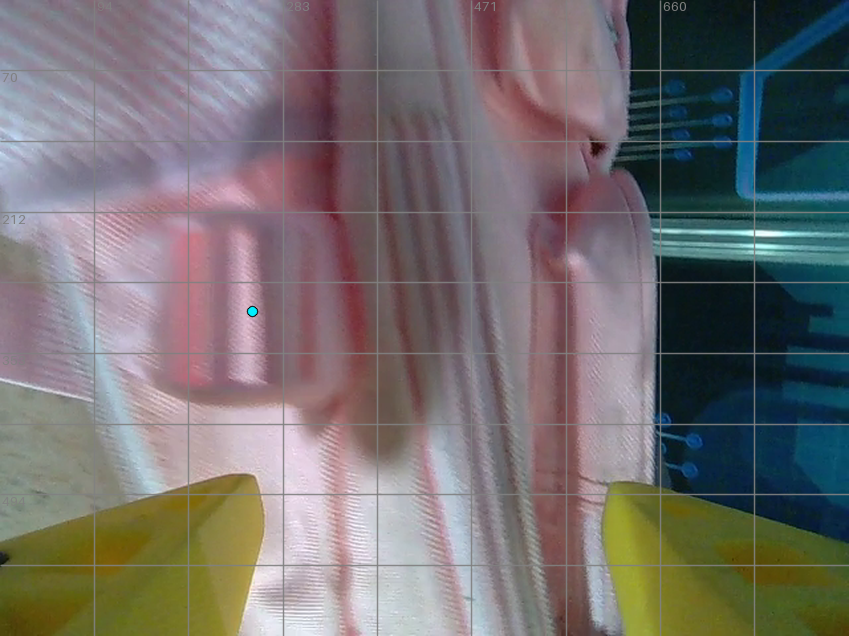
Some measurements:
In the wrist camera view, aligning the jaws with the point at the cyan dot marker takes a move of 4 cm left and 2 cm up.
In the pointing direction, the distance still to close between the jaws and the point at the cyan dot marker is 3 cm.
